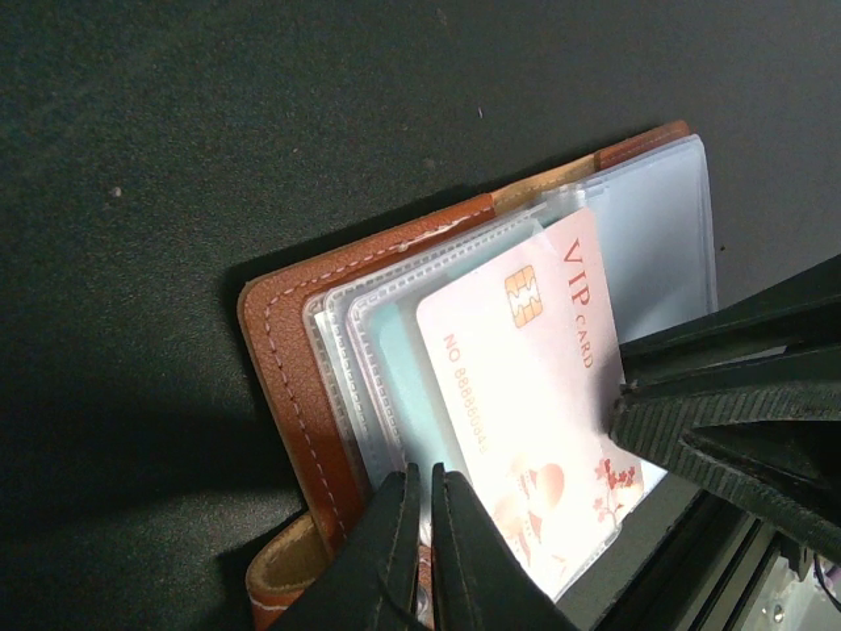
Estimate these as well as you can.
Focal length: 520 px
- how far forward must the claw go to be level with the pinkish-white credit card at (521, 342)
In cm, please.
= 2.4
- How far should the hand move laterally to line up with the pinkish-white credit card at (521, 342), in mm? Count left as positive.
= -20
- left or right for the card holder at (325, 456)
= left
